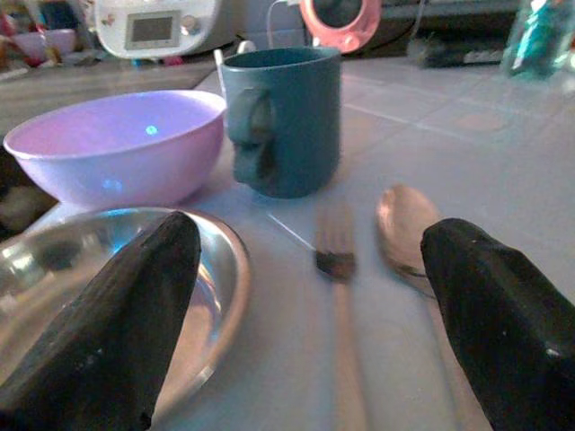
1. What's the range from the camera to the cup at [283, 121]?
21.9 cm
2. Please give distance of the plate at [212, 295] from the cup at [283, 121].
11.0 cm
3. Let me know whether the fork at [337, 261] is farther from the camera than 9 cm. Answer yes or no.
yes
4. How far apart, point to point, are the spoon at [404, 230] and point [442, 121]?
22.7 cm
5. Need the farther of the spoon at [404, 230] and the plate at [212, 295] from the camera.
the spoon
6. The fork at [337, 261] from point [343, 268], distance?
0.6 cm
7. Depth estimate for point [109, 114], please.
29.7 cm
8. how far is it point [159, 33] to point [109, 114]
51.0 cm
